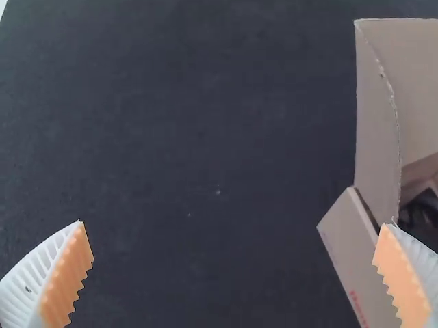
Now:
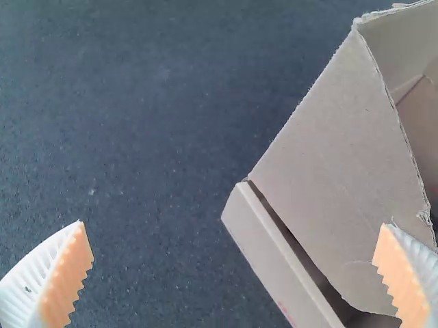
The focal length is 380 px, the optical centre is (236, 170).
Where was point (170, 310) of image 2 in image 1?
[265, 291]
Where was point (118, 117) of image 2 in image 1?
[239, 138]
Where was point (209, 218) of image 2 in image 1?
[305, 224]
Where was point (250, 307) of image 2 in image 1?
[327, 297]
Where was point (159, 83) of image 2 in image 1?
[273, 117]
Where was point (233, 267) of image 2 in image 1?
[318, 264]
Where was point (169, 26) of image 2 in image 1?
[280, 74]
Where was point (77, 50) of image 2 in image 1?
[203, 78]
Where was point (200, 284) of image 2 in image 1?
[293, 274]
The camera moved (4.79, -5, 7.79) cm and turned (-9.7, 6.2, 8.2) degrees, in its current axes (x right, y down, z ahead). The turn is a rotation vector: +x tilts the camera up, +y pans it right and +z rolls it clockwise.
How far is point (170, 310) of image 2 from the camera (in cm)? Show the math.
In image 1: (265, 291)
Lens distortion: too large to triangulate
Depth: about 24.6 cm
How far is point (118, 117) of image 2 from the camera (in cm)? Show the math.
In image 1: (239, 138)
Lens distortion: too large to triangulate
Depth: about 29.0 cm
